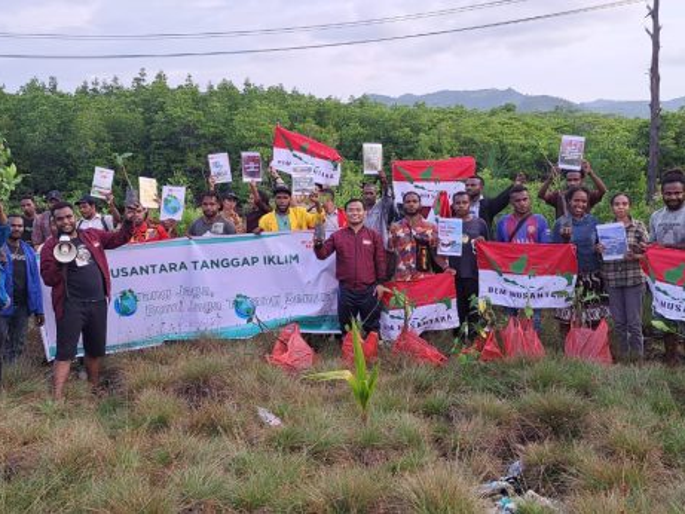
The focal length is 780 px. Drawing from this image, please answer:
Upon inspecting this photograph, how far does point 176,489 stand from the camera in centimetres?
453

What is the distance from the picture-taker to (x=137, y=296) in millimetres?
8087

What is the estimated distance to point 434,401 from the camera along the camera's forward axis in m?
6.24

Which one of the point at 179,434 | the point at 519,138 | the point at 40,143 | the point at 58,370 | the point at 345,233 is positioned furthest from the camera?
the point at 519,138

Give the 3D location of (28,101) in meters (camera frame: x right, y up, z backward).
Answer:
(-13.59, 6.73, -33.11)

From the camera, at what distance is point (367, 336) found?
26.0 feet

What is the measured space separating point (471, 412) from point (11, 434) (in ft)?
11.1

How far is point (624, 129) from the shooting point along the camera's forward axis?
37482mm

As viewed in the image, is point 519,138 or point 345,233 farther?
point 519,138

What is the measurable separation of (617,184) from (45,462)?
19.6m

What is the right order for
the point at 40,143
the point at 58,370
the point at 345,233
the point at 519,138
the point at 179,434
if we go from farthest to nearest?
the point at 519,138 > the point at 40,143 > the point at 345,233 > the point at 58,370 > the point at 179,434

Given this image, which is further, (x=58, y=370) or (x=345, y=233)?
(x=345, y=233)

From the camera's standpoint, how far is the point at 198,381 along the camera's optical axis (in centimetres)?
692

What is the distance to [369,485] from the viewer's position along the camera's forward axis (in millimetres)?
4532

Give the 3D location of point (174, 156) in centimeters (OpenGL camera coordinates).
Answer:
(-681, 406, -3123)

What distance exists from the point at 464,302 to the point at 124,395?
3.69m

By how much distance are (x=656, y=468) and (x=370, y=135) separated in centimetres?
3086

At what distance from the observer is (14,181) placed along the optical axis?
13.9 metres

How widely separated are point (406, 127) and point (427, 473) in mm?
32372

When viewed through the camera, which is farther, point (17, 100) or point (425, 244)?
point (17, 100)

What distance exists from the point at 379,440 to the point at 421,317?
8.83ft

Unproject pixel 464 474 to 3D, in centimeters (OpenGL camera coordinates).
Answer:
(76, -137, -492)

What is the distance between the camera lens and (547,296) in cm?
782
